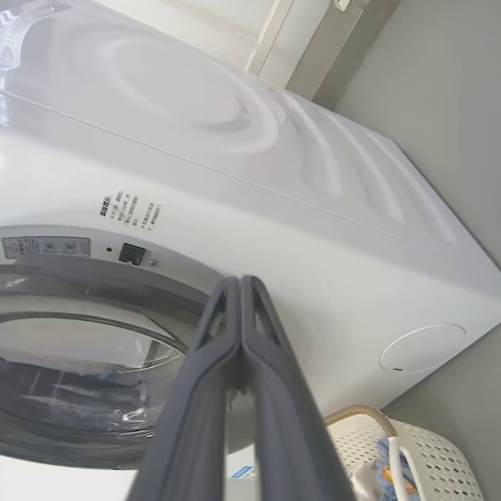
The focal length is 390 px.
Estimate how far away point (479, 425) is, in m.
0.470
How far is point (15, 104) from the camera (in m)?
0.283
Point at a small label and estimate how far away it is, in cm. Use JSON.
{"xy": [19, 245], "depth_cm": 31.4}
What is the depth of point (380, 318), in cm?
42.2
